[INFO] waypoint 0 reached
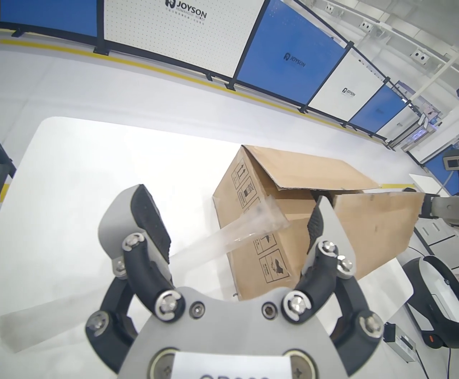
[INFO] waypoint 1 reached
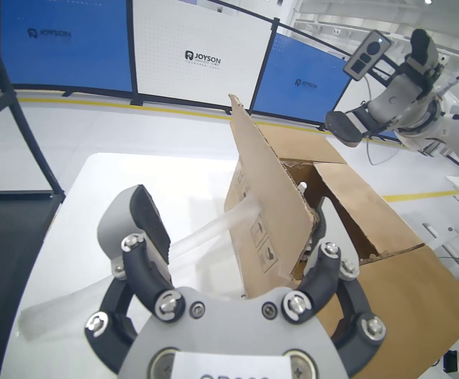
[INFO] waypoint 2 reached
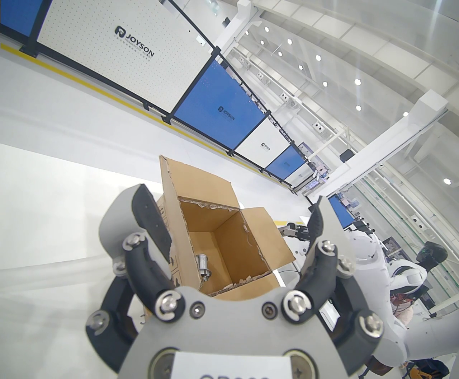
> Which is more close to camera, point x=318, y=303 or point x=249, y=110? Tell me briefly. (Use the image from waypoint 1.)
It's point x=318, y=303.
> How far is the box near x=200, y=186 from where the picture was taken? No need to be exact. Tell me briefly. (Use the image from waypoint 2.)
Estimated at 0.5 m.
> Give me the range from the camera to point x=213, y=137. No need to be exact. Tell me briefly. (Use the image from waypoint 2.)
It's 3.1 m away.
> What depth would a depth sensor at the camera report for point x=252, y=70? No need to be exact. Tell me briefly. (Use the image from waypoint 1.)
Estimated at 2.1 m.
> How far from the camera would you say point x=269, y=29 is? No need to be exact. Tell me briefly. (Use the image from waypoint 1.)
1.9 m from the camera.
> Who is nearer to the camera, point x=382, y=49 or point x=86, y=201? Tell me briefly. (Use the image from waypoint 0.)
Point x=86, y=201.
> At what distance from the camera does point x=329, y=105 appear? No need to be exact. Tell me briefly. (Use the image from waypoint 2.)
Depth: 6.2 m.
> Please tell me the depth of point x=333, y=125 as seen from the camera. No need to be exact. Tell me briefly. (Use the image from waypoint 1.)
Maybe 0.2 m.
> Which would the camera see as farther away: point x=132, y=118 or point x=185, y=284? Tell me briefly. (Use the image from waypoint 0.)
Farther: point x=132, y=118
